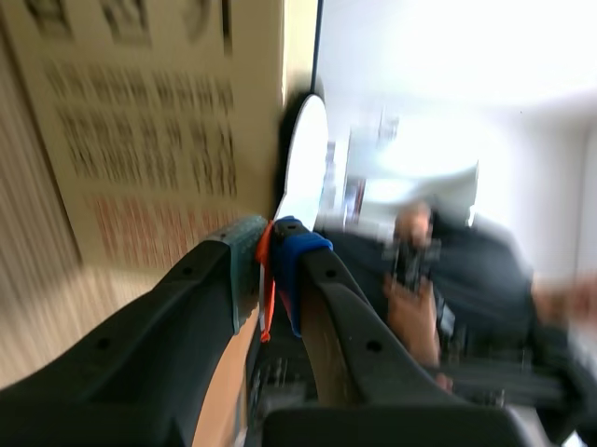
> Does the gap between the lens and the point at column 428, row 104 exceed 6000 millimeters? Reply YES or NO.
NO
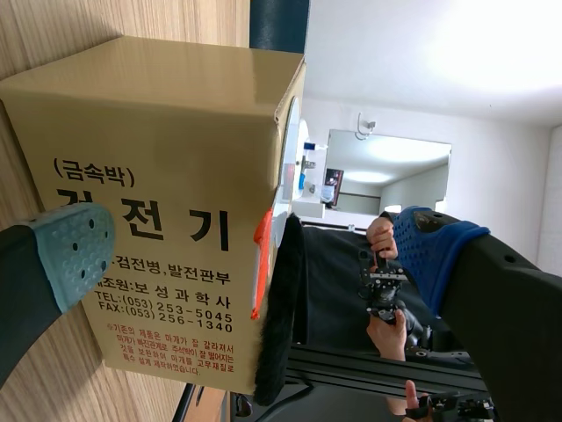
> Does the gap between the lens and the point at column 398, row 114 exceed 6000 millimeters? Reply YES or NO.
NO
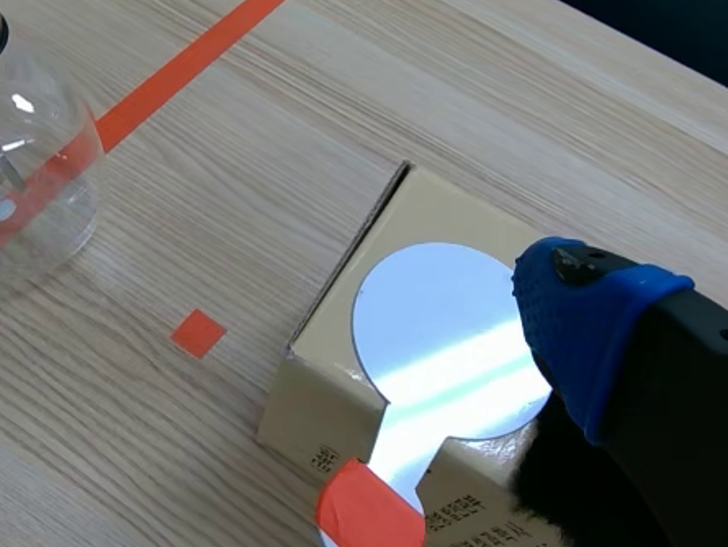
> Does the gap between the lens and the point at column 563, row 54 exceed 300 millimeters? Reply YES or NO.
YES
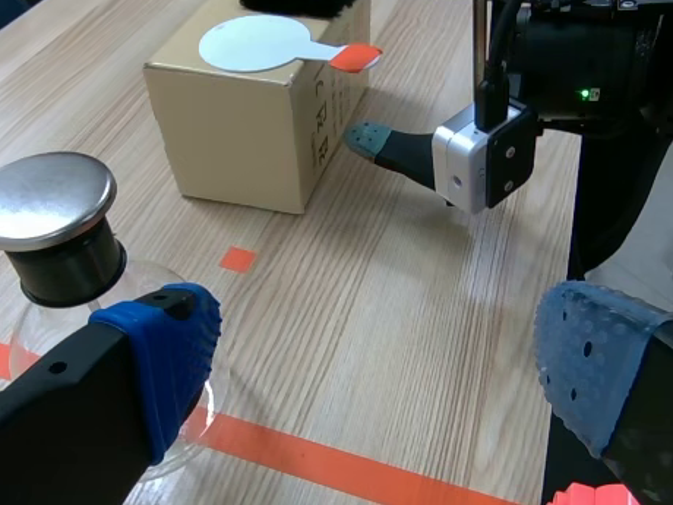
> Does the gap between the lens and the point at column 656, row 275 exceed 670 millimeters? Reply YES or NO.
YES
